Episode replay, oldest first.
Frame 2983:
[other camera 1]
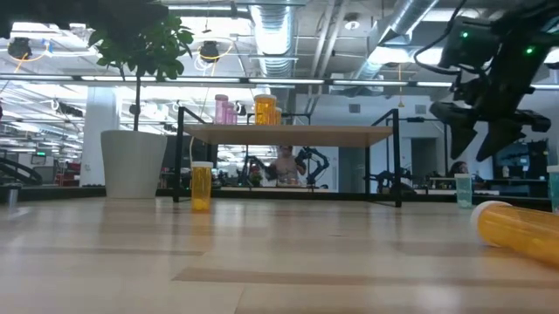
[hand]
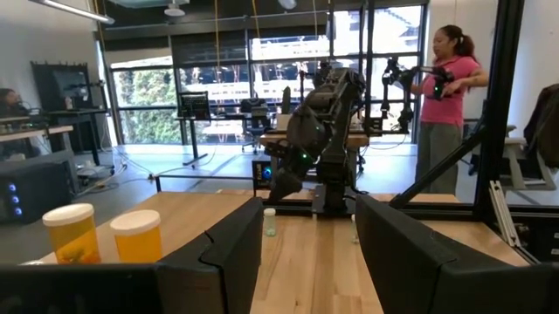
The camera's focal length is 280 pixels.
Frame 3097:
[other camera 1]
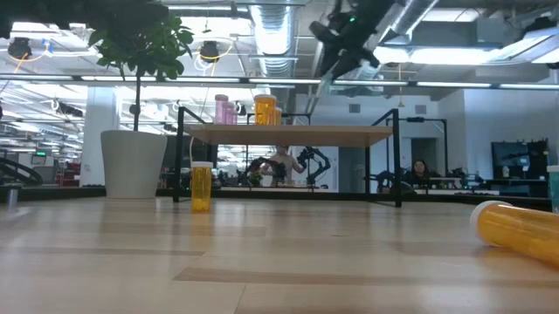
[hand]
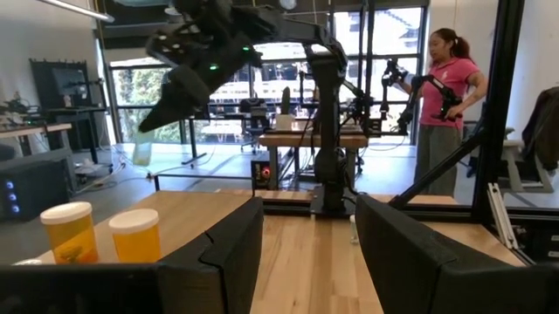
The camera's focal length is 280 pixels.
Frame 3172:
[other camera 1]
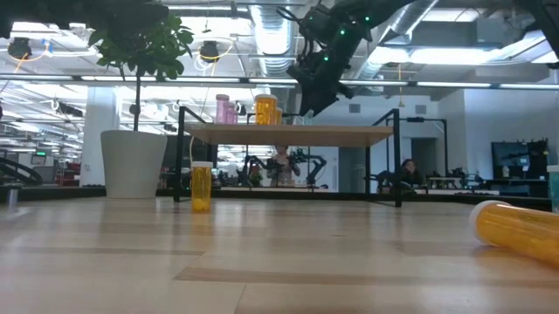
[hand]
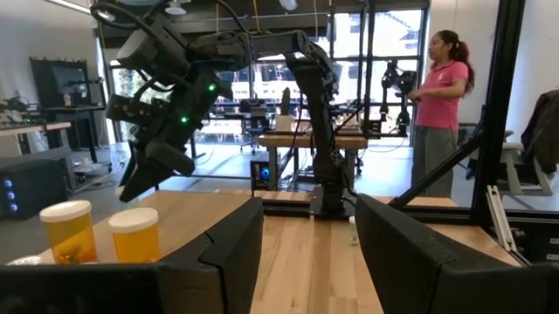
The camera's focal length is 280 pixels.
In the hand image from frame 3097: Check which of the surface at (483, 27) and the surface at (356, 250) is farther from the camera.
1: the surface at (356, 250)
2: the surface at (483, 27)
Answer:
2
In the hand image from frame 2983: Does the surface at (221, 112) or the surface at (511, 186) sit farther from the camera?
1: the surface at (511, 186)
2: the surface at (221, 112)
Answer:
2
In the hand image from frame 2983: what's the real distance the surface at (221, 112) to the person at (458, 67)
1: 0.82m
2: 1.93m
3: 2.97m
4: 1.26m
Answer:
3
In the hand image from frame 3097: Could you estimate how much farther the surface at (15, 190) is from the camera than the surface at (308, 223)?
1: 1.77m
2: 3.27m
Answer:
1
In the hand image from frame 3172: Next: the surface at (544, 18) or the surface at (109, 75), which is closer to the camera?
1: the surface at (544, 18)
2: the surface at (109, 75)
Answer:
1
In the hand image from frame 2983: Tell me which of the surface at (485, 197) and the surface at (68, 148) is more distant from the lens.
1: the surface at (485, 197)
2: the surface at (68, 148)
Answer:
2
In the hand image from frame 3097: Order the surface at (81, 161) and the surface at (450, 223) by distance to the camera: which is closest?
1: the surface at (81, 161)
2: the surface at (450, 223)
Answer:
2
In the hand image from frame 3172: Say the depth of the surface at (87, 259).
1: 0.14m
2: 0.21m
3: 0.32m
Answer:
3
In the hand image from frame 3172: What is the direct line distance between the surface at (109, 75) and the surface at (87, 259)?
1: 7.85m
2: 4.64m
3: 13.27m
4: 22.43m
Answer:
2
